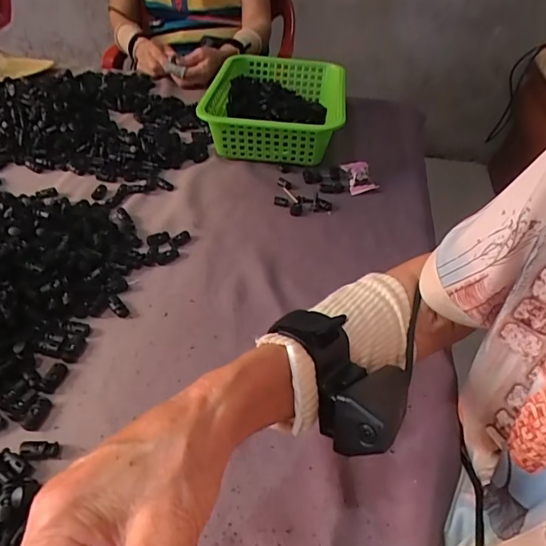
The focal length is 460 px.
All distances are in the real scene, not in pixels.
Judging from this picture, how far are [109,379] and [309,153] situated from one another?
1.473 ft

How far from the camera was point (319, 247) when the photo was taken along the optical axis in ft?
1.92

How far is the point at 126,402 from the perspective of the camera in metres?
0.40

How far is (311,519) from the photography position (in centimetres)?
33.6

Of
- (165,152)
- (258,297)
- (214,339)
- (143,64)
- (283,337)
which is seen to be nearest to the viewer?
(283,337)

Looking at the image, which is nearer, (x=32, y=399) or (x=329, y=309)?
(x=329, y=309)

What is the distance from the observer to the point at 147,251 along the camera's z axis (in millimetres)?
544

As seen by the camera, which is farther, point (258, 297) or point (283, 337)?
point (258, 297)

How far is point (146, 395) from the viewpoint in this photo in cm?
40.4

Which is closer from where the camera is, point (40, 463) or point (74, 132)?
point (40, 463)

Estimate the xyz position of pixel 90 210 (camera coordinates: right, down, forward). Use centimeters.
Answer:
(-23.3, -8.0, 58.0)

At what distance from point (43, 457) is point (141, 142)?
0.49 metres

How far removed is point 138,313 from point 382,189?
1.301 ft

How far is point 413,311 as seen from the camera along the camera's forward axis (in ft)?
1.06

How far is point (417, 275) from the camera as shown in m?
0.34

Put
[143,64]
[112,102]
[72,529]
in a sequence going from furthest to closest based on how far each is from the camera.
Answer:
[143,64], [112,102], [72,529]

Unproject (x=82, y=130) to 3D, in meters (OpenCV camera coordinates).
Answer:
(-0.300, -0.224, 0.715)

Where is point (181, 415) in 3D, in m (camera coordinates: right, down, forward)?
(-0.041, 0.063, 0.201)

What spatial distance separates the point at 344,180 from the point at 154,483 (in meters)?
0.59

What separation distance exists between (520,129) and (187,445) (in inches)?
72.88

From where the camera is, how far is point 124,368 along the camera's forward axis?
0.43 m

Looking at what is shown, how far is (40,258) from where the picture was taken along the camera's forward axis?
472 millimetres

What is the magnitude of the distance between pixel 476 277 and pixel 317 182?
0.44 meters
